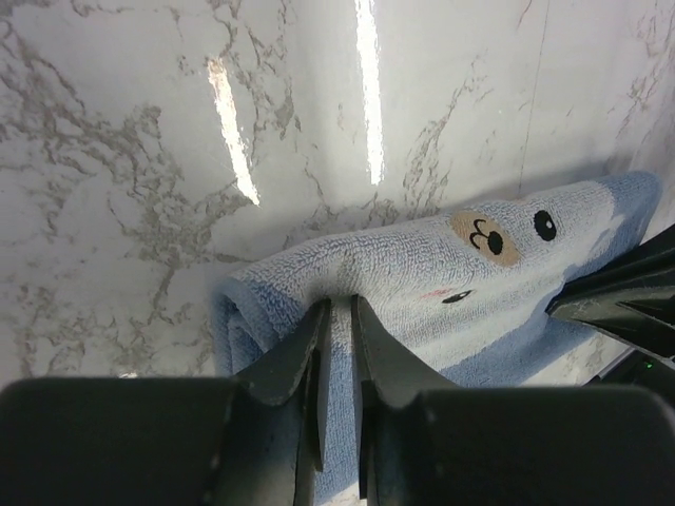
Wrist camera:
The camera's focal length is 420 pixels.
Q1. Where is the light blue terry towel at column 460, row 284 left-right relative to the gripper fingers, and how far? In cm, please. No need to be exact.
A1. 5 cm to the right

